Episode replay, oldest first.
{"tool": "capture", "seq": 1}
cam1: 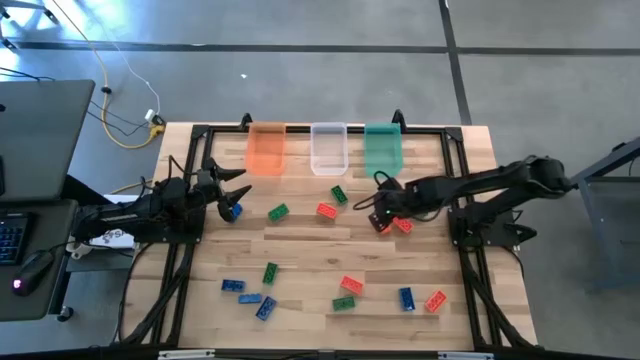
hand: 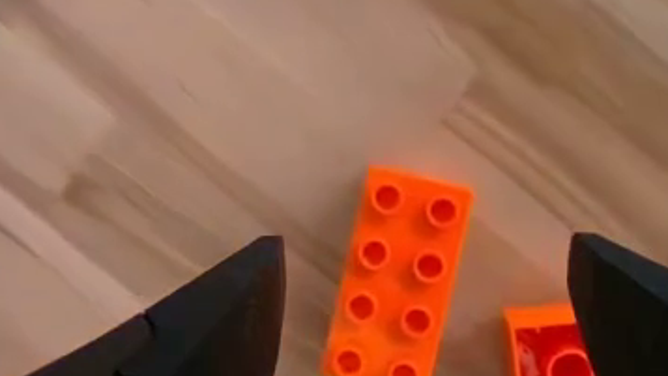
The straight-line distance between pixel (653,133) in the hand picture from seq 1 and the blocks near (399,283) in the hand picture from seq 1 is 0.095 m.
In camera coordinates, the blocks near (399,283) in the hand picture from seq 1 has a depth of 0.176 m.
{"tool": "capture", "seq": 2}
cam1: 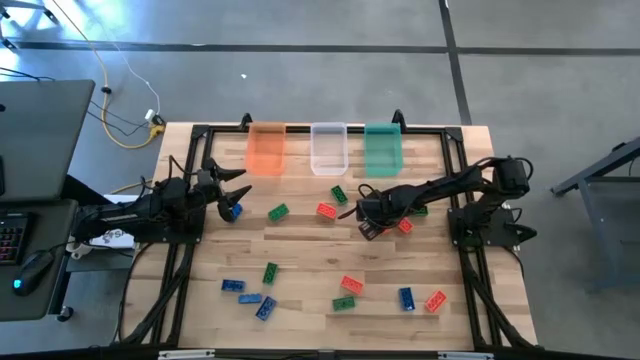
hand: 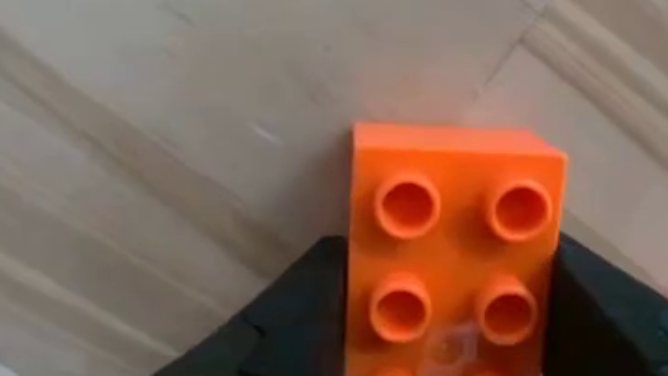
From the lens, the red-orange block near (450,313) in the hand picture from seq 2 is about 0.093 m away.
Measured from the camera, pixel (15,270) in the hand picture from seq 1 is 0.213 m away.
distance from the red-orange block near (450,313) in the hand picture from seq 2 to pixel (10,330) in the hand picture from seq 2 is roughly 0.084 m
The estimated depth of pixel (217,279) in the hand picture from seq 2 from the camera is 0.116 m.
